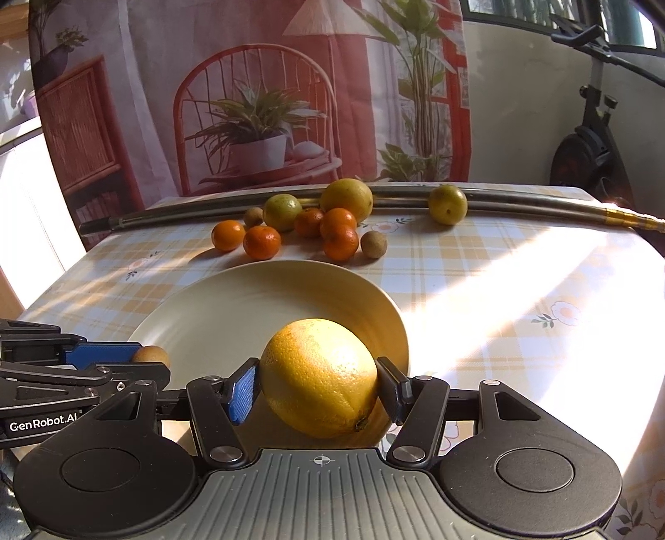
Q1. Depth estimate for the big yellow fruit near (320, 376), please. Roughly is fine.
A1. Approximately 11 cm.

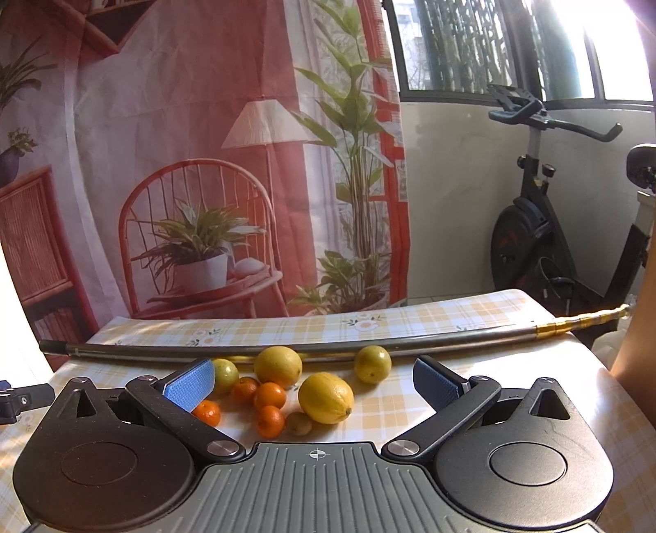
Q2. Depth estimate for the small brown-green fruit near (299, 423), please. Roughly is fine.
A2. Approximately 30 cm.

